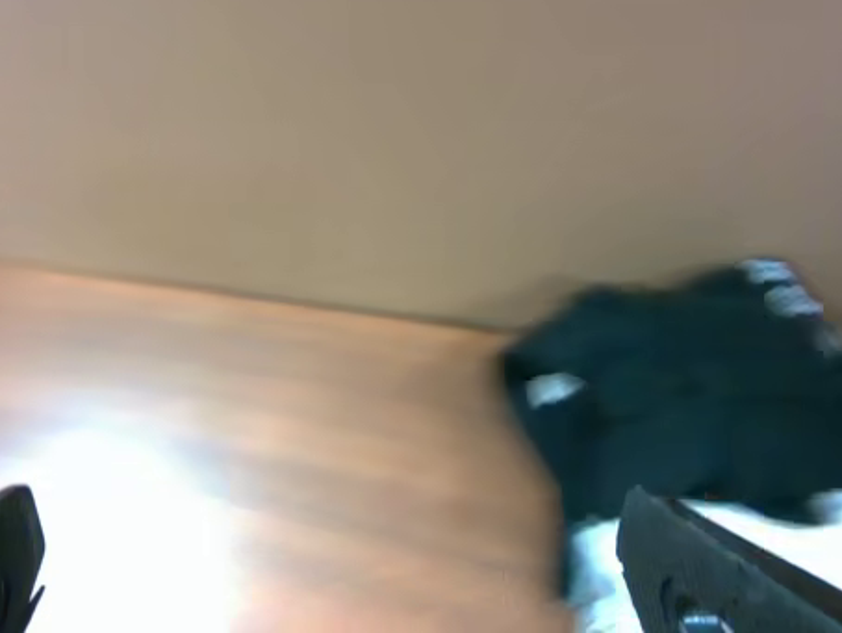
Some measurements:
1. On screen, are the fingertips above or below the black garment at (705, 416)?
below
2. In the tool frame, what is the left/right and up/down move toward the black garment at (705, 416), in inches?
8.8 inches to the right; 5.9 inches down
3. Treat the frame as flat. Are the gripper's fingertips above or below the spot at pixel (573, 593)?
above
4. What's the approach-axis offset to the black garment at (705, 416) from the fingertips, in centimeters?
about 23.7 centimeters
